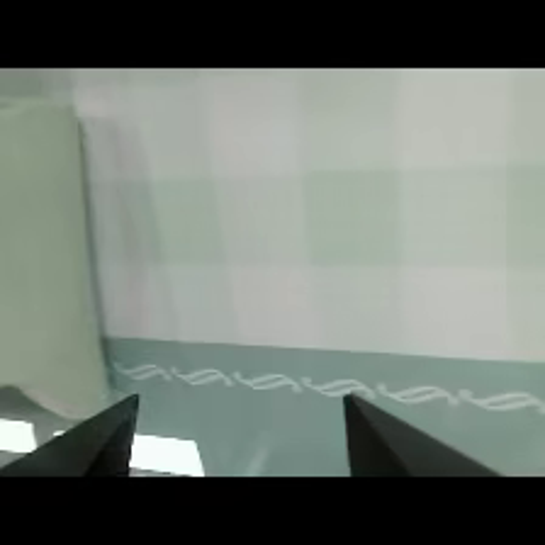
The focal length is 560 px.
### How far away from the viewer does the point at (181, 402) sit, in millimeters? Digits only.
299

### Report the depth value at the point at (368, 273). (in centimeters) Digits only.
24.4

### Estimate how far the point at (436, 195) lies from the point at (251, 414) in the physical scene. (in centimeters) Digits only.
13.8

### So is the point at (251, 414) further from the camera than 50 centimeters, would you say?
Nope.

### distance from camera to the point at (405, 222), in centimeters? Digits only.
23.3

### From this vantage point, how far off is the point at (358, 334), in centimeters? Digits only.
25.4

